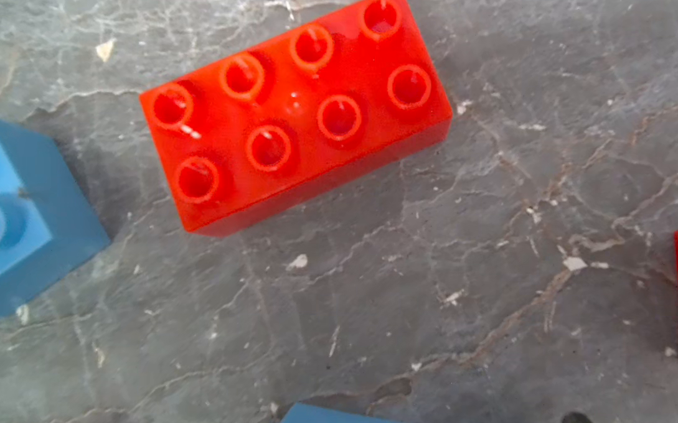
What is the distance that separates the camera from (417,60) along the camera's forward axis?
0.09m

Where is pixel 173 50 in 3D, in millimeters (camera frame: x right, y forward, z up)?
(-43, 123, 41)

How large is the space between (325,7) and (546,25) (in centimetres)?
6.1

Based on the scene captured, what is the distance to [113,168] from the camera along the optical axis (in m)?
0.12

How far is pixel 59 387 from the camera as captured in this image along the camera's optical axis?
11.8 cm

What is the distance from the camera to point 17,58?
13.0cm

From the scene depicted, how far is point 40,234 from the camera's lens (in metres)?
0.10

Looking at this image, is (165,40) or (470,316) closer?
(470,316)

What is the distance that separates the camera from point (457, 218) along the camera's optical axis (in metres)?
0.11

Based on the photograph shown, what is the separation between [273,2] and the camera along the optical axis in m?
0.12

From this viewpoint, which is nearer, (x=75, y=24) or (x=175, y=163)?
(x=175, y=163)

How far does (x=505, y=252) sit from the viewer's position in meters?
0.10

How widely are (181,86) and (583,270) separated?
0.10 metres

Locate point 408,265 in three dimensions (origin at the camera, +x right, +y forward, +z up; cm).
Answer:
(1.9, 10.7, -1.3)

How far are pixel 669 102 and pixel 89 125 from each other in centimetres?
15.7

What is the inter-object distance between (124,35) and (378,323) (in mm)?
100

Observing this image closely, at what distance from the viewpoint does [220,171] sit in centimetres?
9.5

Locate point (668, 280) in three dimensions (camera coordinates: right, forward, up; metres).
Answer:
(0.086, 0.096, -0.017)

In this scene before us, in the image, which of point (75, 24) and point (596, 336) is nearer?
point (596, 336)

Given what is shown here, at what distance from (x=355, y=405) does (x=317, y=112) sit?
0.07m

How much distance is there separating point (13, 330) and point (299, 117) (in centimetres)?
9.1
